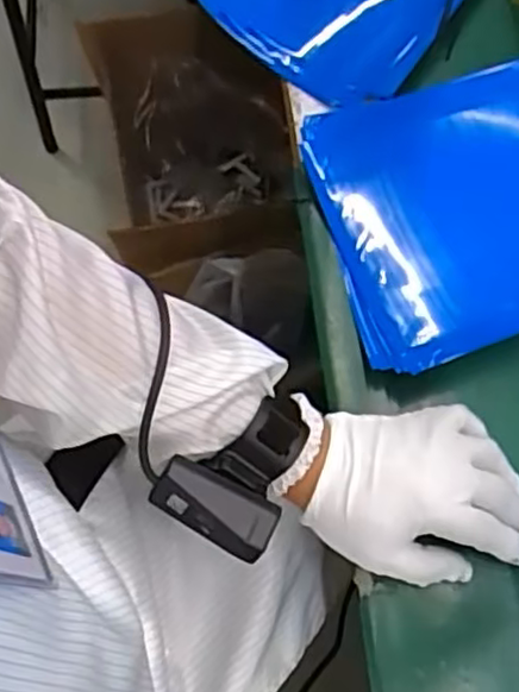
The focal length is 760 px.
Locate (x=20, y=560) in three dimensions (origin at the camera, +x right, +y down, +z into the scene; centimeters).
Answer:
(-9.7, 9.0, 32.5)

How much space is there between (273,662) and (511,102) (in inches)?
16.49

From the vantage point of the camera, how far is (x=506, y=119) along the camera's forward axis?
52.7 centimetres

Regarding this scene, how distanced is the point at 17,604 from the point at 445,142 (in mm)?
396

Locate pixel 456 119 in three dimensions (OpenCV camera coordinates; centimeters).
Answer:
(13.7, -15.4, 52.5)

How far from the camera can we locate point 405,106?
542mm

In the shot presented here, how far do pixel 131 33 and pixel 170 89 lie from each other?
93mm

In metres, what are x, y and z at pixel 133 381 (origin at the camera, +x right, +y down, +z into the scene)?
(-0.064, 0.020, 0.416)

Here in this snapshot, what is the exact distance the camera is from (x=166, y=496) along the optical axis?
1.408 ft

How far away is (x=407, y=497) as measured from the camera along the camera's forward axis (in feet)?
1.388

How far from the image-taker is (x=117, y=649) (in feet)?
1.180

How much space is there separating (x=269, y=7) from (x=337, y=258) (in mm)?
260

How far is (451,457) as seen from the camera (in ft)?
1.449

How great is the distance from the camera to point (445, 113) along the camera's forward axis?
0.538 metres

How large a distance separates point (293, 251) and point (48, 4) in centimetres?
86.5

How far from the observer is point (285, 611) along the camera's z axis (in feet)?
1.699

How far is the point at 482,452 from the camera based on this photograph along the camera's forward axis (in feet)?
1.473

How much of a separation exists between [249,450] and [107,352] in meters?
0.095
